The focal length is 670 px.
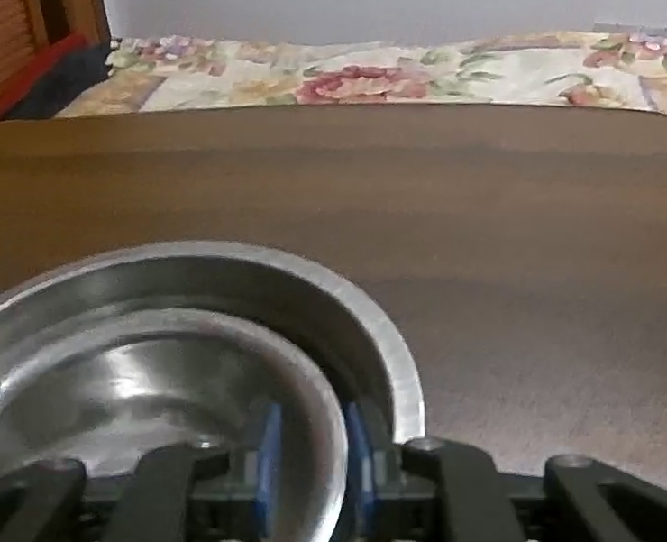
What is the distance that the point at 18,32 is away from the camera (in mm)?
1278

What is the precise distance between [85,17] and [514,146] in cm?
220.6

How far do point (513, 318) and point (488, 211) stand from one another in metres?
0.087

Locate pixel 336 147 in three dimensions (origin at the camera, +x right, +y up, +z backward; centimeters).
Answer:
(0.2, 7.9, -42.2)

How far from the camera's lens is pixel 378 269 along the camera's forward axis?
31.2 centimetres

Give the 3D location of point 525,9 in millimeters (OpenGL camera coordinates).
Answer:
(631, 852, -2005)

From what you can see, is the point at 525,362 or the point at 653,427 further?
the point at 525,362

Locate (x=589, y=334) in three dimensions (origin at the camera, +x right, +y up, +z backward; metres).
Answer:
(0.105, -0.026, -0.260)

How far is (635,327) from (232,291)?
0.168m

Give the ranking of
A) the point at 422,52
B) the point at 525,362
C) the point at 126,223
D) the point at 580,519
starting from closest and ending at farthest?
the point at 580,519 < the point at 525,362 < the point at 126,223 < the point at 422,52

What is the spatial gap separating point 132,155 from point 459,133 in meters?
0.227

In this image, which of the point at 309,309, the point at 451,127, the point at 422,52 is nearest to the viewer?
the point at 309,309

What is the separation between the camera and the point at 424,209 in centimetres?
35.0

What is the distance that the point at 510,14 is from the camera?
6.647ft

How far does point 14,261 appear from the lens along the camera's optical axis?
1.169ft

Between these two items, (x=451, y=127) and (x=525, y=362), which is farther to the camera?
(x=451, y=127)

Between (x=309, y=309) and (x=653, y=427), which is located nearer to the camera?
(x=309, y=309)

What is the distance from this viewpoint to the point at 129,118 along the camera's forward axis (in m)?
0.517

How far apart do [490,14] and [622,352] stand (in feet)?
6.695

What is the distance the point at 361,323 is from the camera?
166 millimetres

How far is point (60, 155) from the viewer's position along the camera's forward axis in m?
0.474

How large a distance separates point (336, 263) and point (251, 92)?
1.064 m

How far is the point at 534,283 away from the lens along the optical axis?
29.0 centimetres
